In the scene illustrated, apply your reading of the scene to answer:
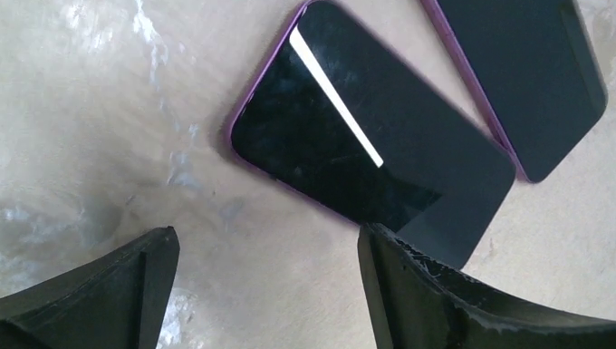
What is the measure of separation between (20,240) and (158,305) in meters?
0.054

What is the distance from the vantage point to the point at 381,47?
0.159 meters

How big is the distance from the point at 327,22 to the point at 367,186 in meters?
0.070

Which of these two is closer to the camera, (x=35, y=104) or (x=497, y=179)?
(x=35, y=104)

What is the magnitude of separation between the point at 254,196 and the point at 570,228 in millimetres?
206

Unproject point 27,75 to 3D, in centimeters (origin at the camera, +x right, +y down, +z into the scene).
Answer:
(-9.0, -3.2, 11.9)

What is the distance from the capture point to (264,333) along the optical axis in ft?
0.576

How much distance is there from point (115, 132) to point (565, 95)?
0.219 meters

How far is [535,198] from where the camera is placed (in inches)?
9.01

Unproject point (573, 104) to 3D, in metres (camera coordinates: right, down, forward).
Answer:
(0.142, -0.037, 0.213)

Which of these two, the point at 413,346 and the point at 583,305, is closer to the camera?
the point at 413,346

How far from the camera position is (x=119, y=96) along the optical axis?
0.131 metres

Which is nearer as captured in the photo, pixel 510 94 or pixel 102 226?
pixel 102 226

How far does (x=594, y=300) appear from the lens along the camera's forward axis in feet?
0.905

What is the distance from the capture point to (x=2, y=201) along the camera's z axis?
4.88 inches

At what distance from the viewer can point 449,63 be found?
0.184m

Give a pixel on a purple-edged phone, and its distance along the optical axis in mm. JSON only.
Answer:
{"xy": [370, 141], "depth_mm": 168}

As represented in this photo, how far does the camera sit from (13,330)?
0.058m
